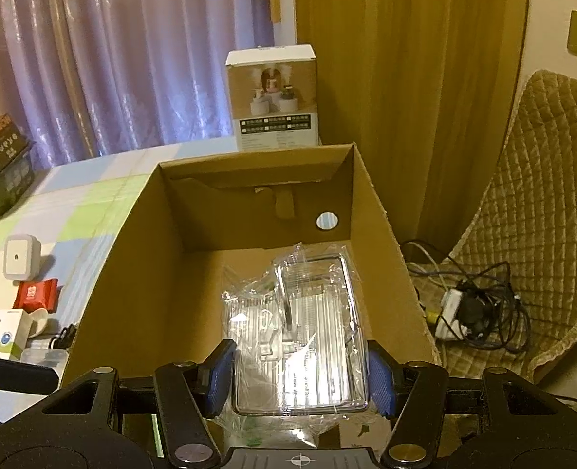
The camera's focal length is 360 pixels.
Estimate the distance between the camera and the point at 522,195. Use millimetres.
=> 625 millimetres or so.
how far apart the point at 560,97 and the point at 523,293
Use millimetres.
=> About 391 millimetres, straight-line.
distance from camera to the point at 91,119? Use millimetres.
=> 1402 millimetres.
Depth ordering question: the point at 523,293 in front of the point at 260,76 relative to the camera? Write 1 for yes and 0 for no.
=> 0
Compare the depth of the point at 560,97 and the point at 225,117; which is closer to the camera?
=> Closer: the point at 560,97
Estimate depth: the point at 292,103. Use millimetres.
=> The point at 292,103 sits about 528 millimetres away.
